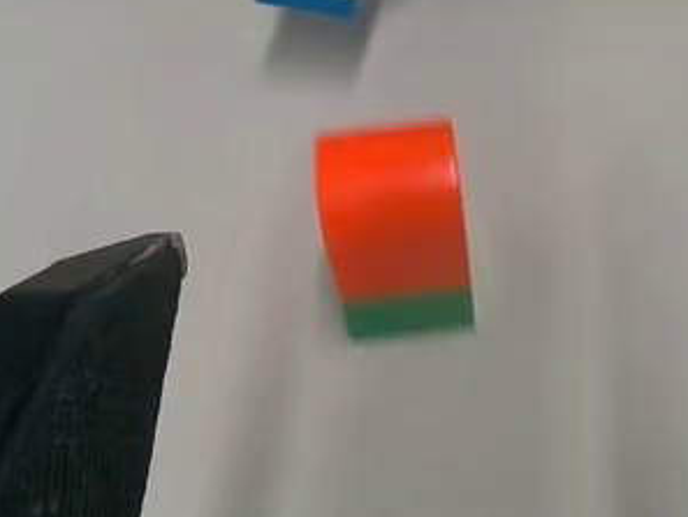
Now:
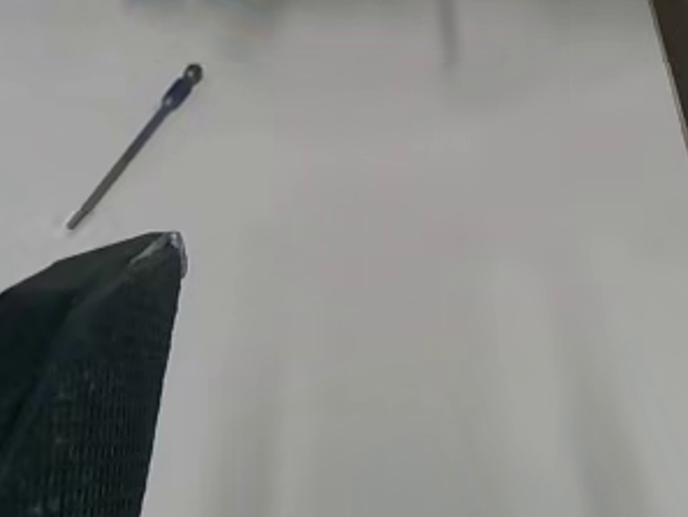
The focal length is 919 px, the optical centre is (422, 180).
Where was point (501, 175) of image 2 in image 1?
out of view
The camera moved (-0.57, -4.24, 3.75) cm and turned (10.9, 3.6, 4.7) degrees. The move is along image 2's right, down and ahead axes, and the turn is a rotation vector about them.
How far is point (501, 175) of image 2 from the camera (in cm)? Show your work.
In image 1: out of view, so can't triangulate
Depth ≈ 30.8 cm
